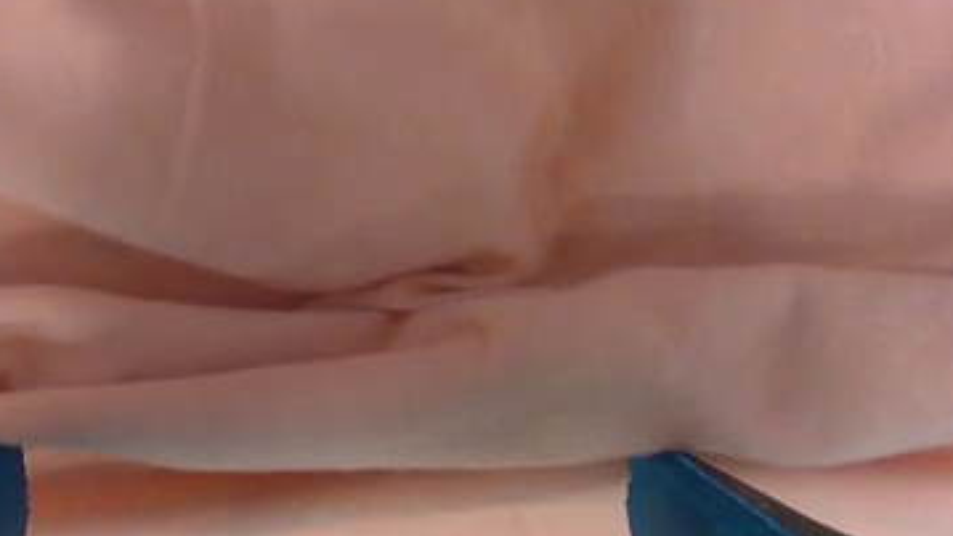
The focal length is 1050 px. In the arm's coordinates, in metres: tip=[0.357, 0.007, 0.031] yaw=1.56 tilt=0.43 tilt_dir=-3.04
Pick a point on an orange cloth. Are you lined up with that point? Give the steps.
Orange cloth: pixel (269, 94)
Going straight down, the gripper lands at: (324, 468)
Gap right in the image: about -0.008 m
Gap up in the image: about 0.051 m
Image right, in the arm's axes = (cos(yaw), sin(yaw)) = (cos(1.56), sin(1.56)) = (0.011, 1.000)
Image up, in the arm's axes = (-sin(yaw), cos(yaw)) = (-1.000, 0.011)
Move = gap right * image right + gap up * image up = -0.008 * (0.011, 1.000) + 0.051 * (-1.000, 0.011) = (-0.051, -0.007) m
Goal = tip + move = (0.357, 0.007) + (-0.051, -0.007) = (0.306, 0.000) m
Length of the move = sqrt((-0.051)^2 + (-0.007)^2) = 0.051 m
Lined up (within 0.02 m)? 0.051 >= 0.02, so no
